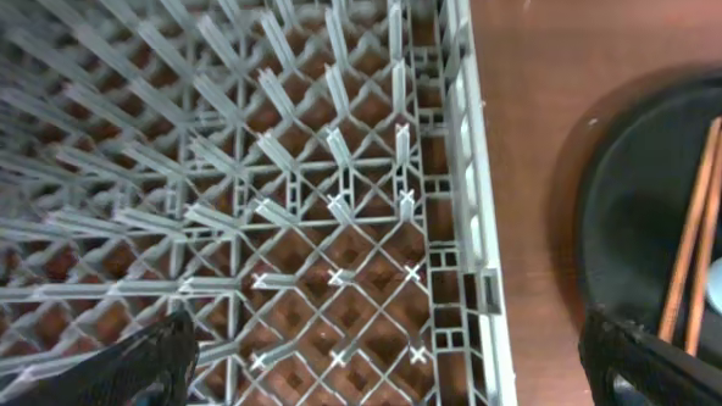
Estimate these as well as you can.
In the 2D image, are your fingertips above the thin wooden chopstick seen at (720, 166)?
No.
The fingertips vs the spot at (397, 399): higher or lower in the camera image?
Higher.
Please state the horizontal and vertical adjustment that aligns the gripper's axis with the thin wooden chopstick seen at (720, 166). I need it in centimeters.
Right: 30.9 centimeters; down: 6.9 centimeters.
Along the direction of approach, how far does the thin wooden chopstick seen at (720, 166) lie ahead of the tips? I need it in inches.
10.7 inches.
